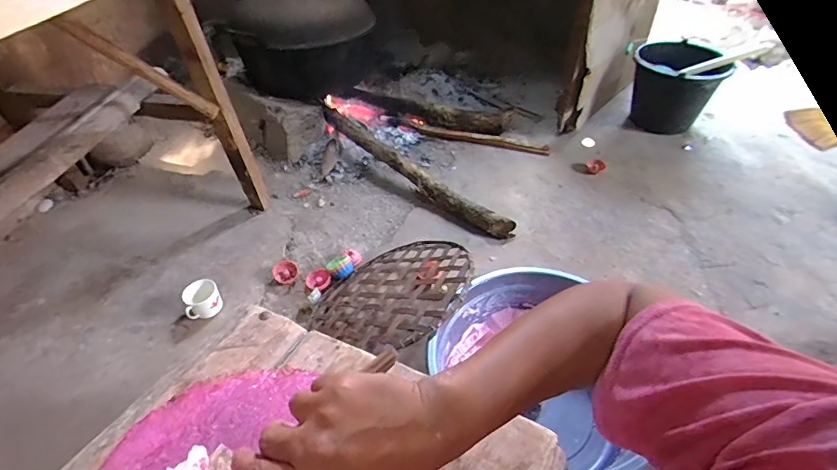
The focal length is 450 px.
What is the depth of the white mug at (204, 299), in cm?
106.8
